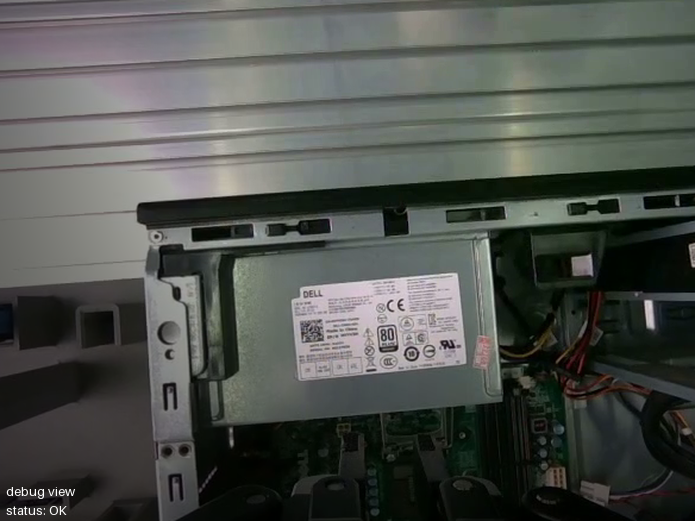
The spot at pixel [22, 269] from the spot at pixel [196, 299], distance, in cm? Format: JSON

{"estimate_cm": 25.8}

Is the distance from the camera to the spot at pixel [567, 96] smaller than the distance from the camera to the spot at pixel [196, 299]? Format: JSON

{"estimate": false}

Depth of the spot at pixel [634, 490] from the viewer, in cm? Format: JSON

{"estimate_cm": 34.7}

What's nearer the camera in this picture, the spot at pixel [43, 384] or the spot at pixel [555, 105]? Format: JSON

{"estimate": "spot at pixel [43, 384]"}

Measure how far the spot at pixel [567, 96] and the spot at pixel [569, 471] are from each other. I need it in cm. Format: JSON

{"estimate_cm": 30.1}

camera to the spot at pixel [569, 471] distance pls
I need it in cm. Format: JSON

{"estimate_cm": 35.0}

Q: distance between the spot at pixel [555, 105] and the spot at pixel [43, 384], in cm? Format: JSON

{"estimate_cm": 44.1}

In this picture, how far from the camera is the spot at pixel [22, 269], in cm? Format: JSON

{"estimate_cm": 37.4}

